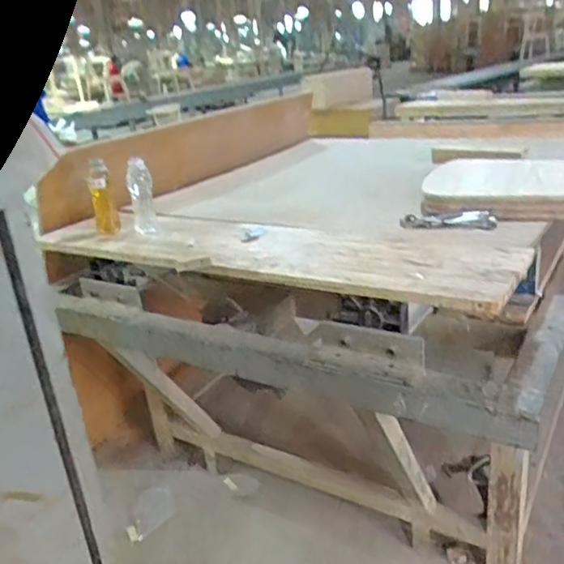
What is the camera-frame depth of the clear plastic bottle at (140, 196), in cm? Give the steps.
Edges: (136, 157), (145, 235)
Actual size parallel to the image plane ≈ 20.1 cm
Size in the image = √((145 - 136)² + (235 - 157)²) = 79 px
Focal length ≈ 590 px
Distance = focal length × actual size / size in the image = 590 × 20.1 / 79 = 150.1 cm
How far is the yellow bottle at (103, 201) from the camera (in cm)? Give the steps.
Edges: (94, 158), (110, 234)
Actual size parallel to the image plane ≈ 19.9 cm
Size in the image = √((110 - 94)² + (234 - 158)²) = 78 px
Distance = focal length × actual size / size in the image = 590 × 19.9 / 78 = 150.5 cm
